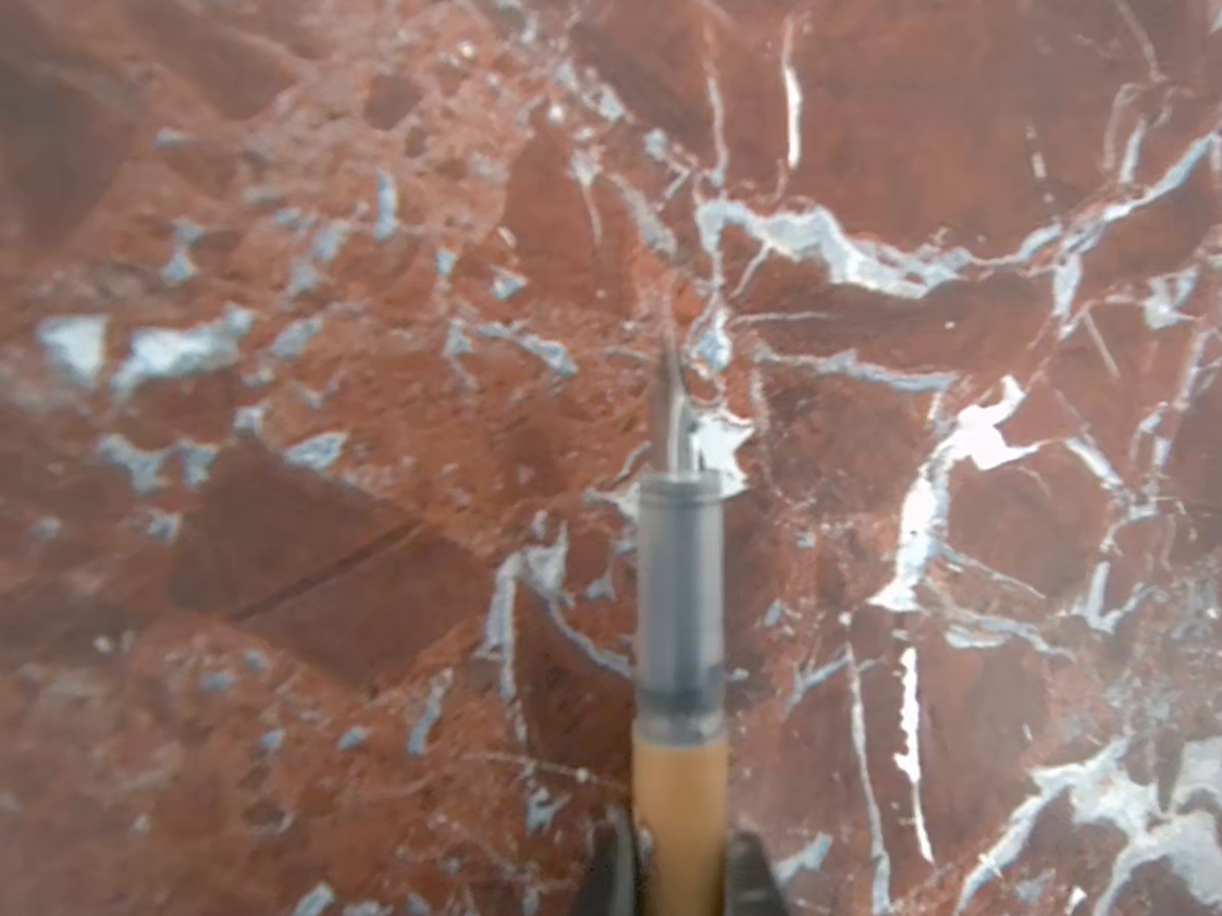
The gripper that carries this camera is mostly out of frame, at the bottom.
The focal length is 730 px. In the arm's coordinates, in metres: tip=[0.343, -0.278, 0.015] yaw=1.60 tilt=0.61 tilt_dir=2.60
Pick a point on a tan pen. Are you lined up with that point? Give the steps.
Tan pen: pixel (680, 604)
Where the gripper would land, going straight down: (675, 885)
Error right in the picture ≈ 0.001 m
Error up in the picture ≈ 0.033 m
Picture right, in the arm's axes = (cos(yaw), sin(yaw)) = (cos(1.60), sin(1.60)) = (-0.029, 1.000)
Picture up, in the arm's axes = (-sin(yaw), cos(yaw)) = (-1.000, -0.029)
Move = error right × picture right + error up × picture up = 0.001 × (-0.029, 1.000) + 0.033 × (-1.000, -0.029) = (-0.033, 0.000) m
Goal = tip + move = (0.343, -0.278) + (-0.033, 0.000) = (0.310, -0.278) m
Length of the move = √((-0.033)² + 0.000²) = 0.033 m
Lined up (within 0.02 m)? 0.033 ≥ 0.02, so no
